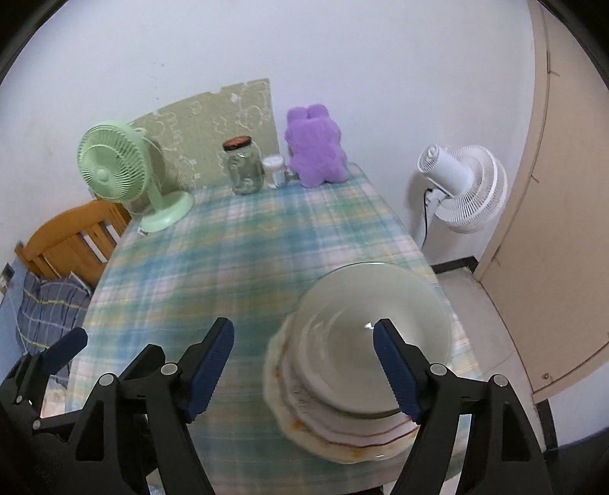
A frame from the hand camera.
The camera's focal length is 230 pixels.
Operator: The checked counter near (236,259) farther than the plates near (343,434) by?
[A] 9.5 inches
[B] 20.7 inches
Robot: A
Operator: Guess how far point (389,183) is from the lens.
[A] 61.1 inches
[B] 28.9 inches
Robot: B
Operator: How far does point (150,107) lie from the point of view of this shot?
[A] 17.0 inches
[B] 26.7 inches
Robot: A
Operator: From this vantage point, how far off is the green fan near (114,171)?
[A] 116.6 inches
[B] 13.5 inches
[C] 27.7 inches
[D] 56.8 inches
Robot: B
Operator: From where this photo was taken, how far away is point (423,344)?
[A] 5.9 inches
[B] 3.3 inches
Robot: A
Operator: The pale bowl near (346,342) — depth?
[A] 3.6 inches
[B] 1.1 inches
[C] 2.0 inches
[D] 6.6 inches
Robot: D
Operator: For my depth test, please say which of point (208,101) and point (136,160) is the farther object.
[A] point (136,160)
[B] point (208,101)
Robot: B
